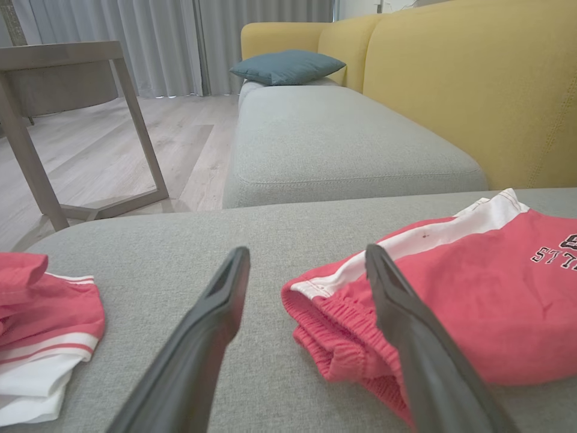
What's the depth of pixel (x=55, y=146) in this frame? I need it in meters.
1.933 m
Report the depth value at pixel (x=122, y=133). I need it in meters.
2.139 m
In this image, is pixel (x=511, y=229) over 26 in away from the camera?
No
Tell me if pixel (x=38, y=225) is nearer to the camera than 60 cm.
No
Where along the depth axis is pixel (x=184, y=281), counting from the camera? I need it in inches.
10.6 in
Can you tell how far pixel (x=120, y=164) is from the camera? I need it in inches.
63.5 in
